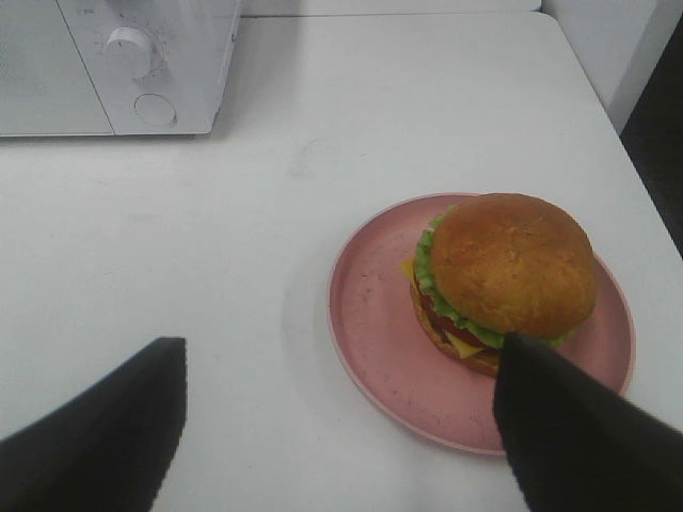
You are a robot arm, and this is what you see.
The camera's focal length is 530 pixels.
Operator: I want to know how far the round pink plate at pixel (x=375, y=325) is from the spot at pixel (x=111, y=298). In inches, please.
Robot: Around 8.1 inches, point to point.
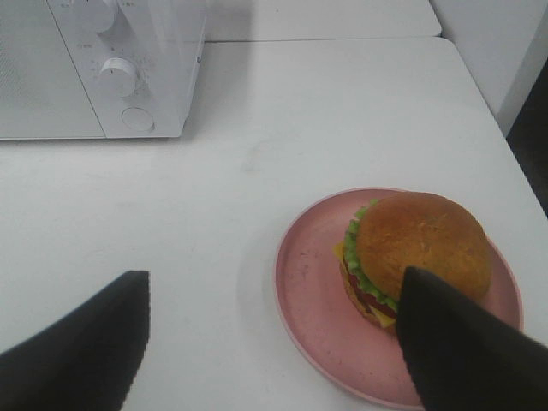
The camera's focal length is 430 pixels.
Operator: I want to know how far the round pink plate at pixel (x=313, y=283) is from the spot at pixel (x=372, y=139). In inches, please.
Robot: Around 8.5 inches, point to point.
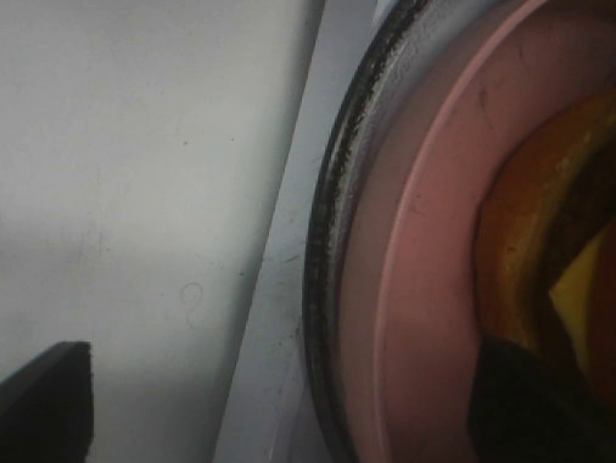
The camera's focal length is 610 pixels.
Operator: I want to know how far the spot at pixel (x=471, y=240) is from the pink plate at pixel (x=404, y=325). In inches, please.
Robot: Around 1.5 inches, point to point.
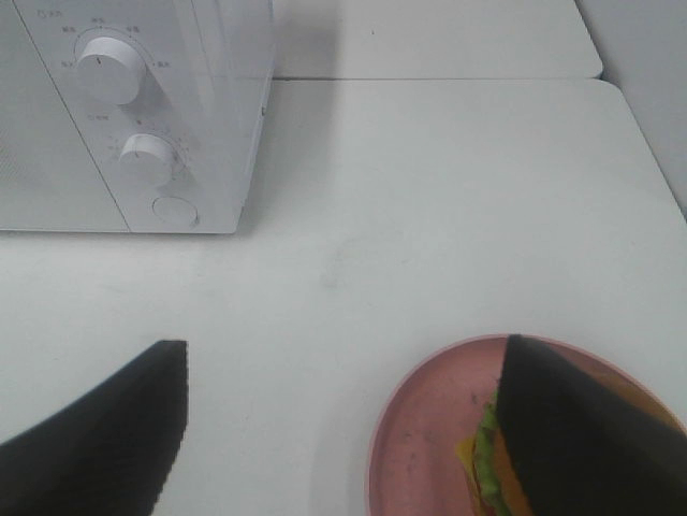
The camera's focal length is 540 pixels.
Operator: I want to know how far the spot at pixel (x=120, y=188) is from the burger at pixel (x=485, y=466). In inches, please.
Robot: Around 12.8 inches, point to point.
